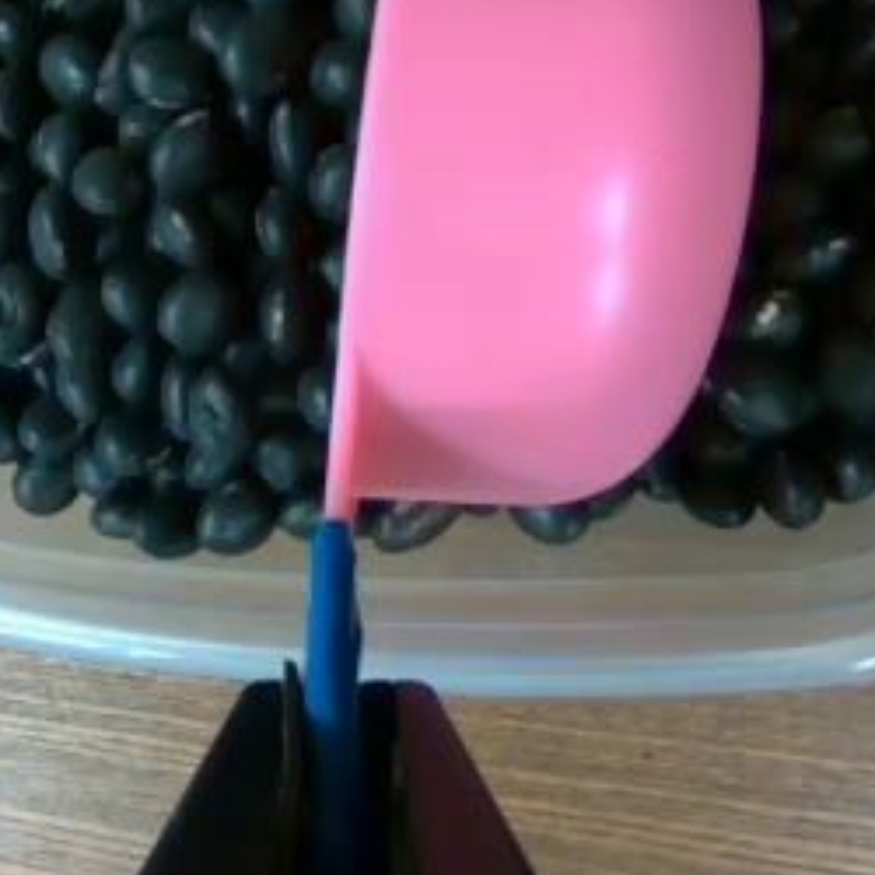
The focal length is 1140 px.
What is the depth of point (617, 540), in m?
0.190
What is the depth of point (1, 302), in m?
0.139
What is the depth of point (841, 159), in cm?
12.8
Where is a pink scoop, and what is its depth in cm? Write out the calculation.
Pixel: (558, 110)
Opposite edges: (361, 155), (747, 199)
Apparent size = sqrt((747 - 361)**2 + (199 - 155)**2) = 388 px
True size ~ 3.5 cm
Depth = focal length * true size / apparent size = 1140 * 3.5 / 388 = 10.3 cm
